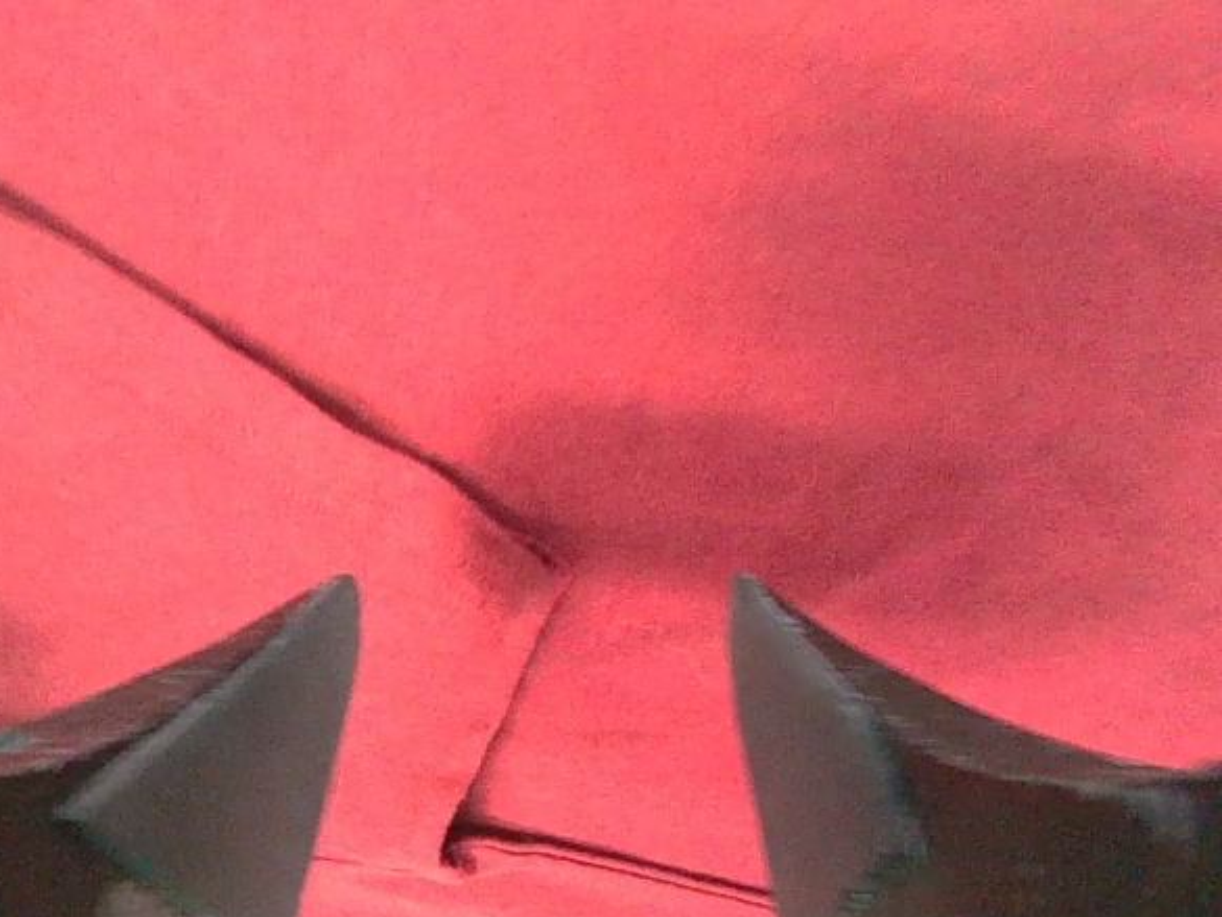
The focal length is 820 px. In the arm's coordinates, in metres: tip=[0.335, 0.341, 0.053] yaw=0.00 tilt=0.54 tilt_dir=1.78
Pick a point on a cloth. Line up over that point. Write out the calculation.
Cloth: pixel (617, 308)
Where the gripper would land: (567, 528)
Error right in the image ≈ 0.010 m
Error up in the image ≈ 0.047 m
Image right, in the arm's axes = (cos(yaw), sin(yaw)) = (cos(0.00), sin(0.00)) = (1.000, 0.000)
Image up, in the arm's axes = (-sin(yaw), cos(yaw)) = (0.000, 1.000)
Move = error right × image right + error up × image up = 0.010 × (1.000, 0.000) + 0.047 × (0.000, 1.000) = (0.010, 0.047) m
New position = tip + move = (0.335, 0.341) + (0.010, 0.047) = (0.345, 0.388) m
Length of the move = √(0.010² + 0.047²) = 0.048 m
Lined up before the move (within 0.02 m)? 0.048 ≥ 0.02, so no
